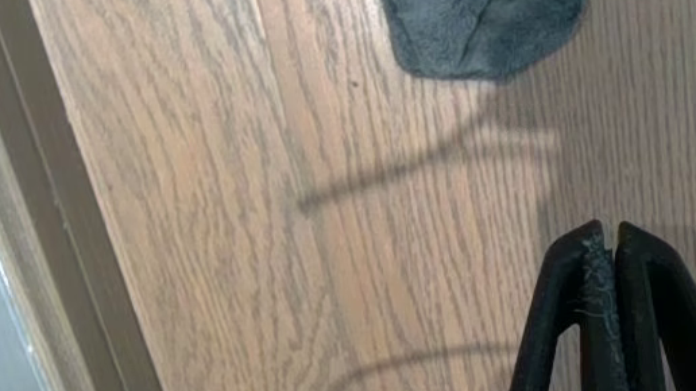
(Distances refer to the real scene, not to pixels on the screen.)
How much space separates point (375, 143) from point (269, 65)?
67 millimetres

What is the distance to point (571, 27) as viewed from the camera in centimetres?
44.3

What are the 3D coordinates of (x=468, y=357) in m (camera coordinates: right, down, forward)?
(0.072, 0.097, 0.518)

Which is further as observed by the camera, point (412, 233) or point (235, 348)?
point (235, 348)

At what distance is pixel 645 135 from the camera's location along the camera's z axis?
1.495ft

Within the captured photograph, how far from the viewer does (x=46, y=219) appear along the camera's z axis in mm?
491

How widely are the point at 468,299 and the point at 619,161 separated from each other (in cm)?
11.9

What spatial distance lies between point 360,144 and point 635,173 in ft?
0.492

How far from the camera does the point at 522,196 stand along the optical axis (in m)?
0.481

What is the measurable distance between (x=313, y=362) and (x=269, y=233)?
8.4 cm

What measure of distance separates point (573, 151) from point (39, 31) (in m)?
0.284

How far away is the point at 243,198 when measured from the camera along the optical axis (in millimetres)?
517

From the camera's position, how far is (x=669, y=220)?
46.5 centimetres

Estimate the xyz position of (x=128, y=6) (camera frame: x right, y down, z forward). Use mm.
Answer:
(-107, -94, 496)

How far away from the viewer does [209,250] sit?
531 millimetres

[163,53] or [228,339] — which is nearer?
[163,53]

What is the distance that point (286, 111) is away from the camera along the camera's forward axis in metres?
0.495

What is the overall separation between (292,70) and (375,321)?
0.490 ft

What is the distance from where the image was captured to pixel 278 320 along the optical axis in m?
0.536

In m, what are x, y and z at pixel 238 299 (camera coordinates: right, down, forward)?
(-0.062, 0.063, 0.537)

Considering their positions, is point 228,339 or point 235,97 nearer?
point 235,97
